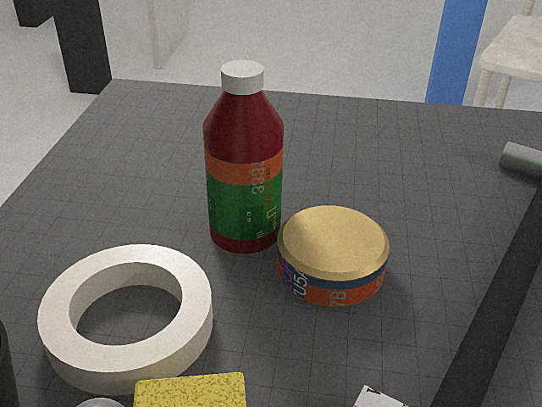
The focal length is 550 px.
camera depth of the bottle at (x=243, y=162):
395 mm
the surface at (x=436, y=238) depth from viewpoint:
468 mm
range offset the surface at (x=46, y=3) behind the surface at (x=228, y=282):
2358 mm
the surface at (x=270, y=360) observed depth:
367 mm
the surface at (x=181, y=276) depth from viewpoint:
394 mm
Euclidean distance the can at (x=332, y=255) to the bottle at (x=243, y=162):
93 mm
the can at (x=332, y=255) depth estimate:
398 mm
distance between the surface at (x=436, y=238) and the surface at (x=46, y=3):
2842 mm
